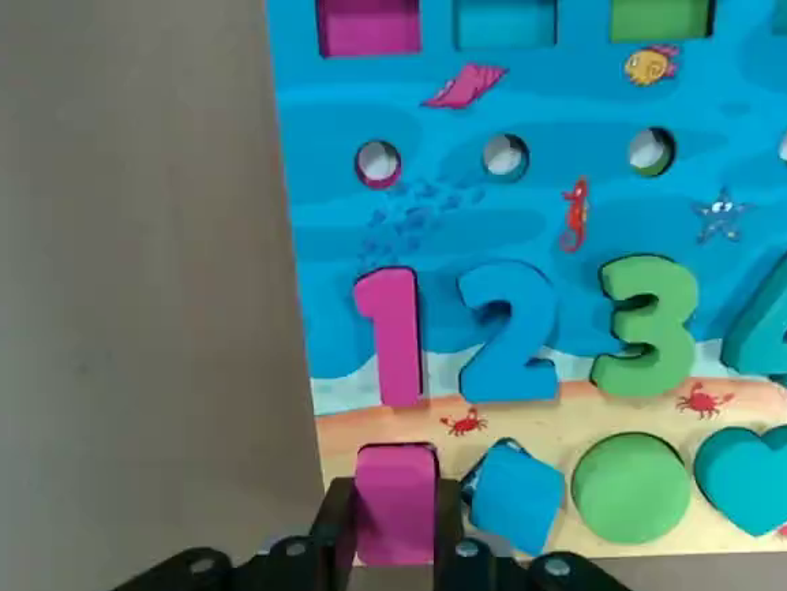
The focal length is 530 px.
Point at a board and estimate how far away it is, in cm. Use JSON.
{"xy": [573, 214], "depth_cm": 14.4}
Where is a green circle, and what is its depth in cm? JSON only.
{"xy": [630, 483], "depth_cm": 16.0}
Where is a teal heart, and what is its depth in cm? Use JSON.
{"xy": [767, 478], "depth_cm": 15.9}
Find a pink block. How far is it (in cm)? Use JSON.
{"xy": [397, 477], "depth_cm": 15.0}
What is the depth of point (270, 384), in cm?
16.3
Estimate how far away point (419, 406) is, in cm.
15.9
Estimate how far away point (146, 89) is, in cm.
13.9
